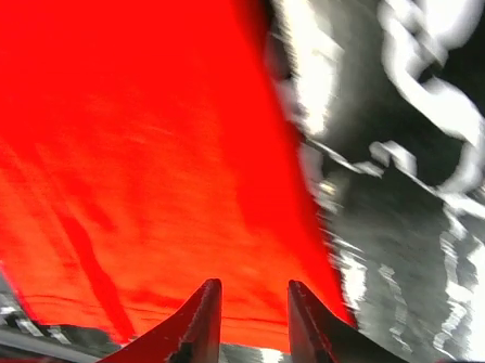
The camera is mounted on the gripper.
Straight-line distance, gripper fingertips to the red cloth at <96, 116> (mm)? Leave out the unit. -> 101
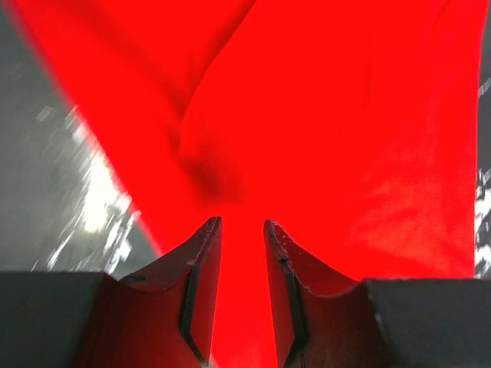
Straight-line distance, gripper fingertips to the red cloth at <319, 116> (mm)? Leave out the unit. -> 77
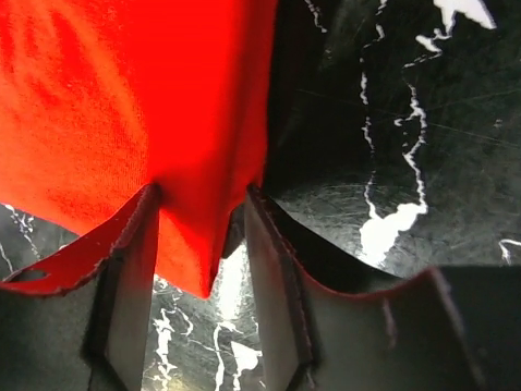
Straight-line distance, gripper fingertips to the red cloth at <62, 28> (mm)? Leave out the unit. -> 74
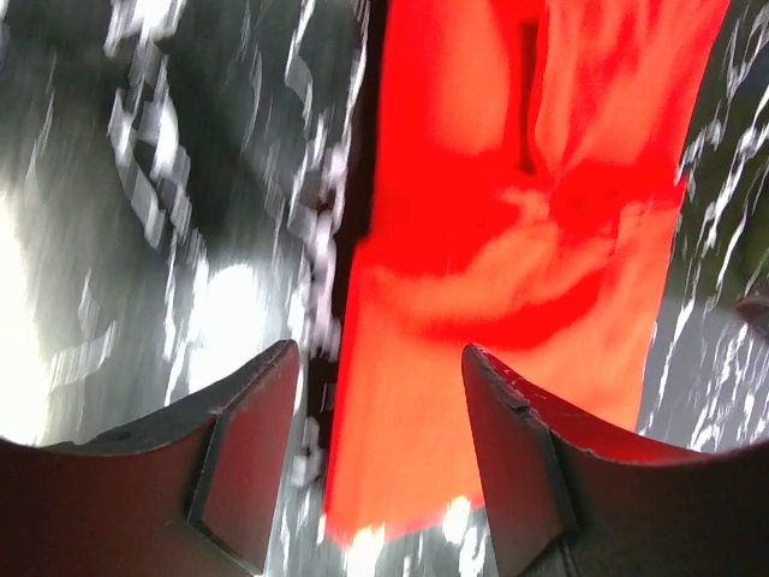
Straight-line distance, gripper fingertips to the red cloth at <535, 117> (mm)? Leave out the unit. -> 136
